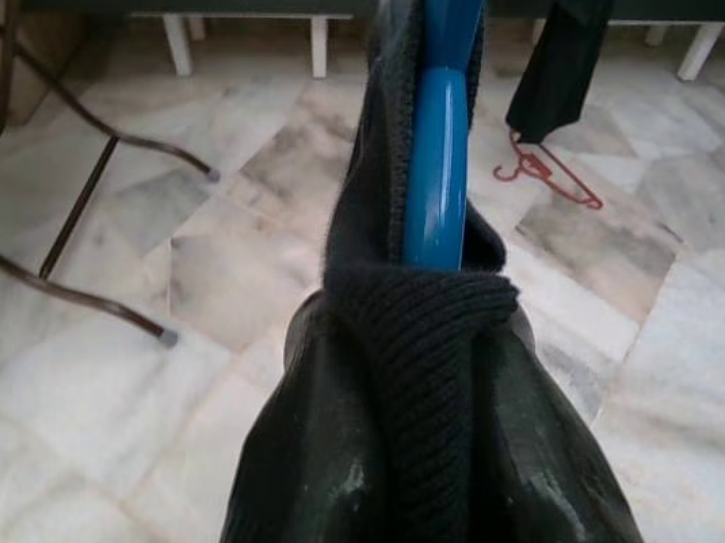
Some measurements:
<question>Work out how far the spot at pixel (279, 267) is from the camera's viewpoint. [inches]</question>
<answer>38.9 inches or so.</answer>
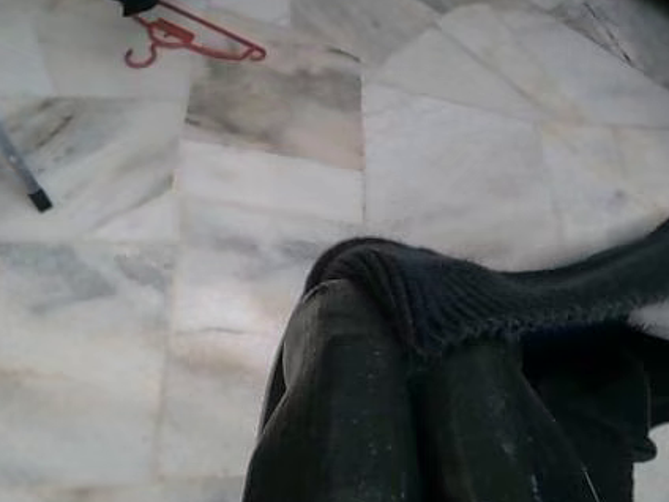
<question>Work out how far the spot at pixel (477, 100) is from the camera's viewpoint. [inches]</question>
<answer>44.1 inches or so.</answer>
